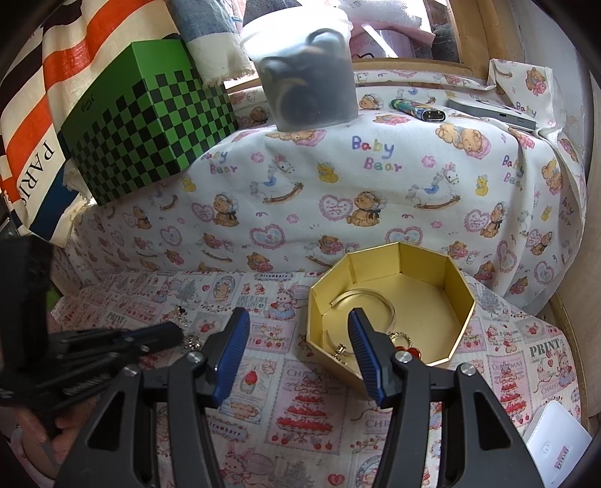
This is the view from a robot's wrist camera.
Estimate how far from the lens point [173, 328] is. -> 15.9 centimeters
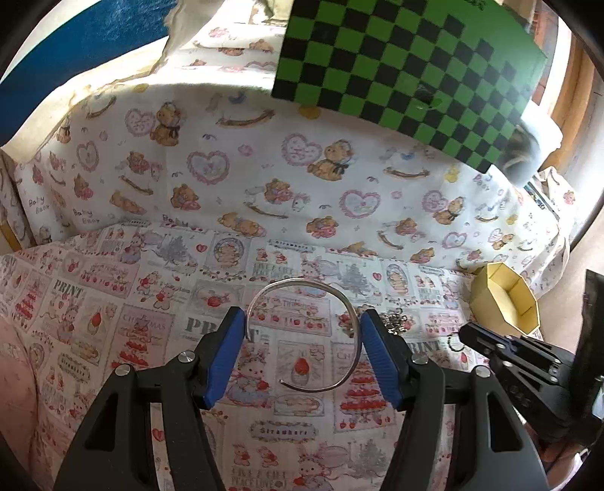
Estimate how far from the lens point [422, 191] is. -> 18.0 centimeters
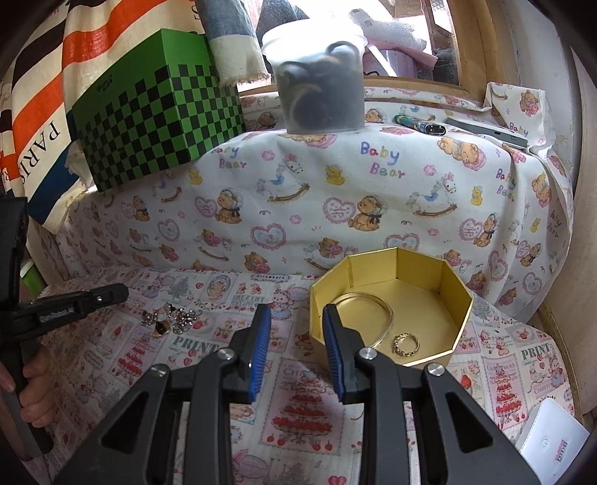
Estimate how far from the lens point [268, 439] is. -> 11.3 centimeters
